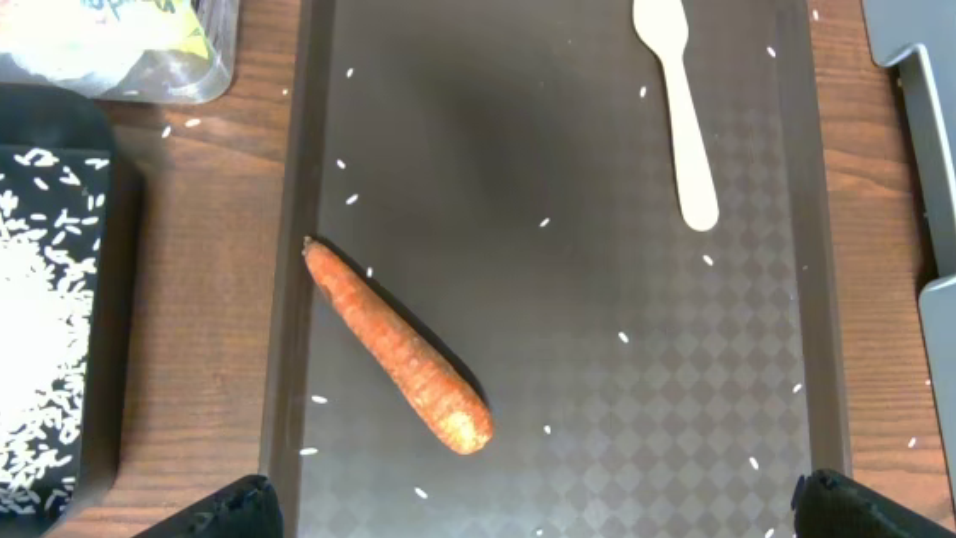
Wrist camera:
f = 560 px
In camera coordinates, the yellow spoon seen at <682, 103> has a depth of 325 mm.
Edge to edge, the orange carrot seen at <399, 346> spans 21 mm.
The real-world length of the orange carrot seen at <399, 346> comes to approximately 132 mm.
